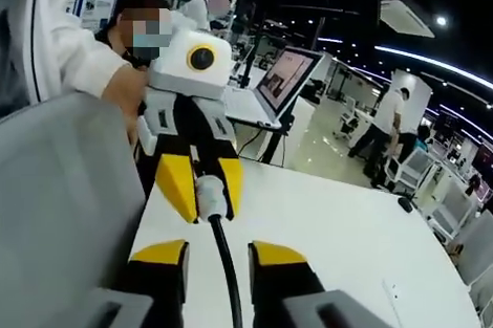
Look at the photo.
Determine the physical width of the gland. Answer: 2.0 cm
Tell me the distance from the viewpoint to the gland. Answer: 14.8 cm
